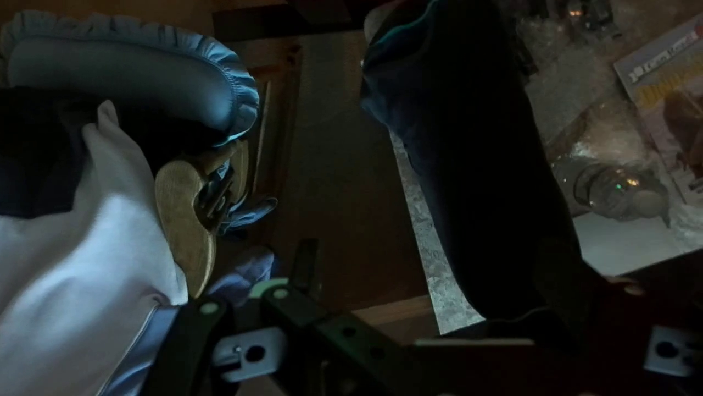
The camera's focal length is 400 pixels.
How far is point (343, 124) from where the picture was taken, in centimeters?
114.9 centimeters
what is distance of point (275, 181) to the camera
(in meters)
1.096 meters
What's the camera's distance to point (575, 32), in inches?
20.3 inches
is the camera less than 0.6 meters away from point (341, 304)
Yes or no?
no
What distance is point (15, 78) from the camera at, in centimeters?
73.2 centimeters
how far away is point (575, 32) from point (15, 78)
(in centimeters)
92.3 centimeters
